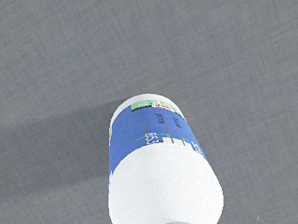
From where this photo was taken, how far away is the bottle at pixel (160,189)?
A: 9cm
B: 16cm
B: 16cm
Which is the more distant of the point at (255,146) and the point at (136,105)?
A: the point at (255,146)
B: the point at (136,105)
A: the point at (255,146)
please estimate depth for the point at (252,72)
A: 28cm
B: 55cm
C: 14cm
A: 28cm
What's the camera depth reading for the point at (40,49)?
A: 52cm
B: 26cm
B: 26cm
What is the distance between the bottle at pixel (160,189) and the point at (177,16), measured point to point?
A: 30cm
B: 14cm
B: 14cm
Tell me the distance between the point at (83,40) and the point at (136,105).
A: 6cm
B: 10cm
A: 6cm
